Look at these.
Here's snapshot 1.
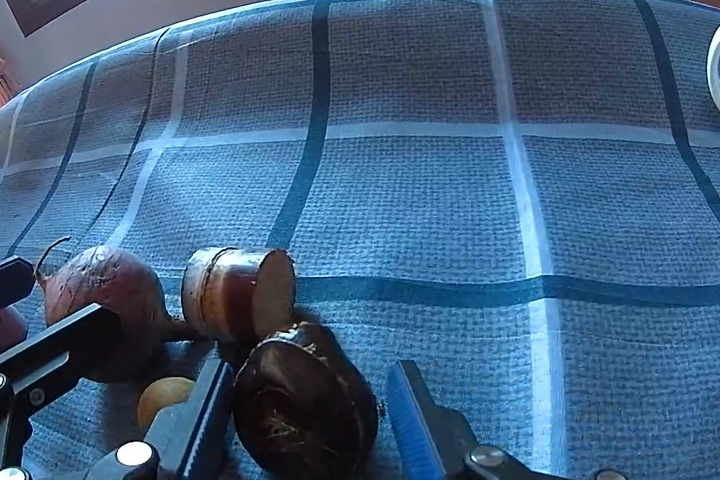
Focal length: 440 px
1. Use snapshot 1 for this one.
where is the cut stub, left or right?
left
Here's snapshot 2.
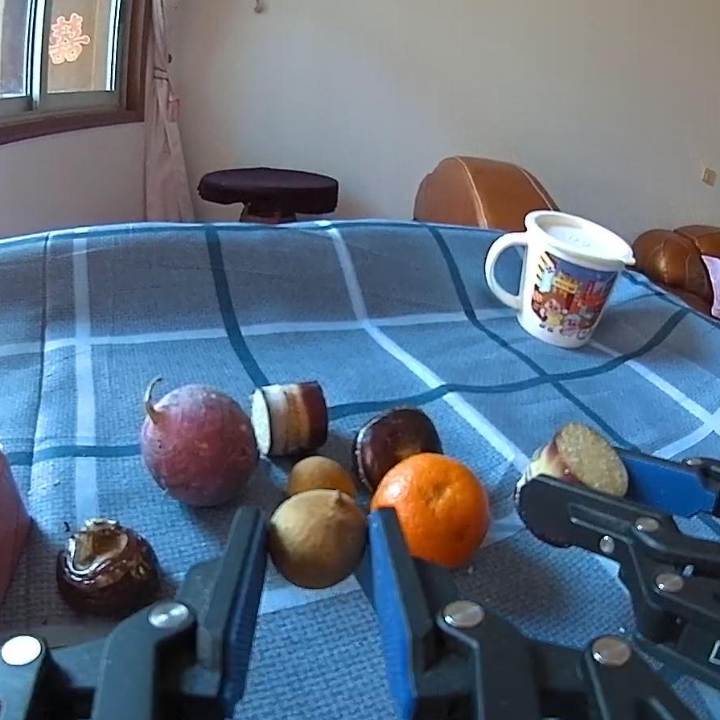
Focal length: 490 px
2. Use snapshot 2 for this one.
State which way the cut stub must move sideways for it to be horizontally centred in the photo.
left
